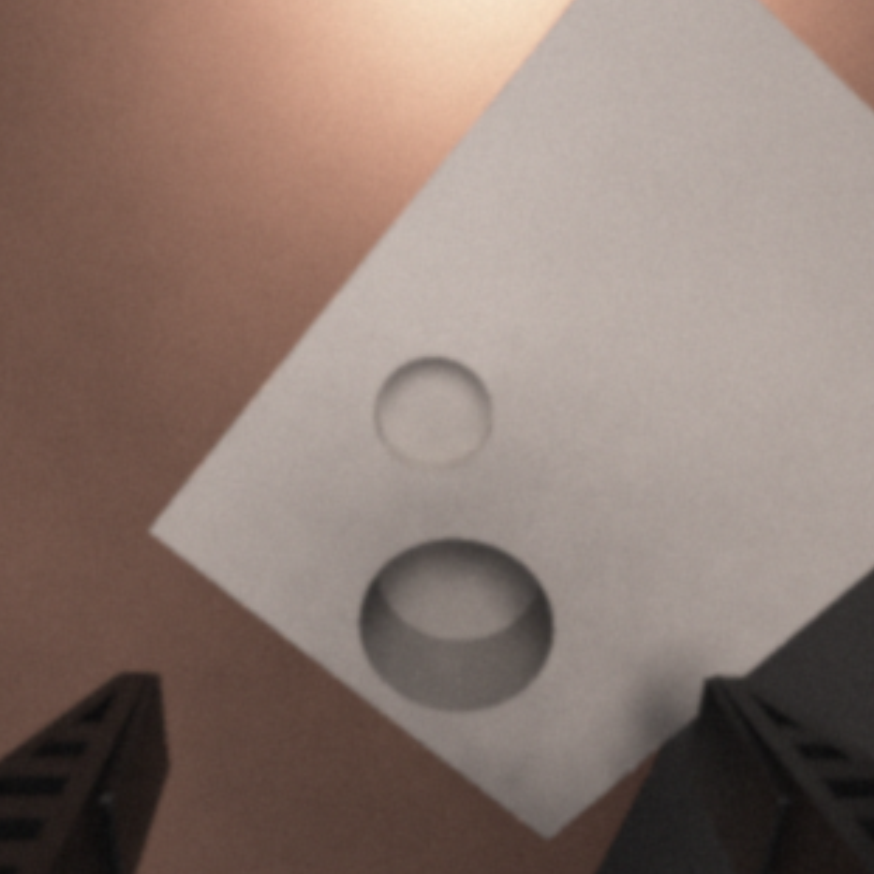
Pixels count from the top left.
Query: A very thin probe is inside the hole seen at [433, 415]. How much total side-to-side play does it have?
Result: ~0.020 m
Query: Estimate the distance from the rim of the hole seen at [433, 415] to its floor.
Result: ~0.006 m
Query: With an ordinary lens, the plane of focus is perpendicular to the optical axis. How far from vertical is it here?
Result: ~74 degrees
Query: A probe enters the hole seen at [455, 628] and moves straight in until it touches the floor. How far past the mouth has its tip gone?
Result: ~0.026 m
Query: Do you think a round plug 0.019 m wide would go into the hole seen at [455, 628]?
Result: Yes
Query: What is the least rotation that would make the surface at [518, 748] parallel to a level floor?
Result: ~0 degrees
